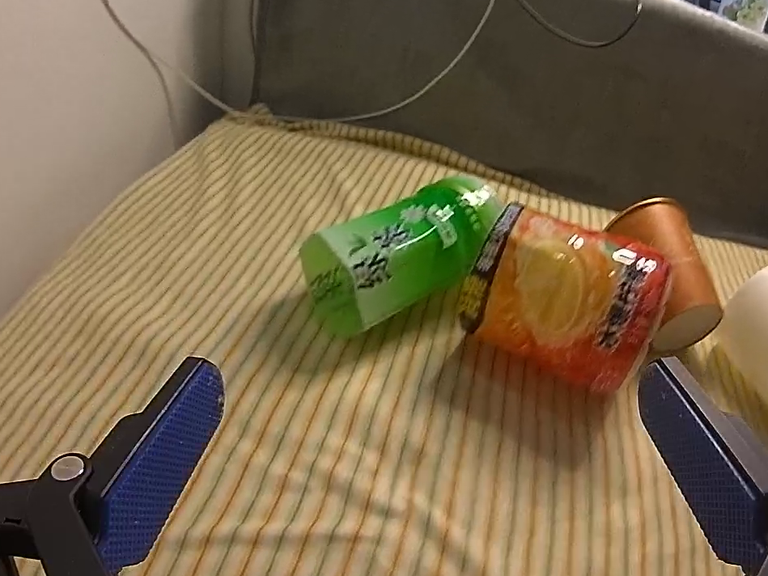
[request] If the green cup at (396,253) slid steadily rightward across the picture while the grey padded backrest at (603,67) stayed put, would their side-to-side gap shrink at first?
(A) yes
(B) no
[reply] (A) yes
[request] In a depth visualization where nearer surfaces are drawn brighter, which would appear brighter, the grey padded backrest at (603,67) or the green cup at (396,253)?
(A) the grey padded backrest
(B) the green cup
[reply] (B) the green cup
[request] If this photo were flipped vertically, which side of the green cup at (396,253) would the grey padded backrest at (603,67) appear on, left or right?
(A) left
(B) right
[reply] (B) right
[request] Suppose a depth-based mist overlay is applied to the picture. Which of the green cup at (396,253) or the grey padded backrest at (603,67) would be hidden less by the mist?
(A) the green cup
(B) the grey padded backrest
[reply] (A) the green cup
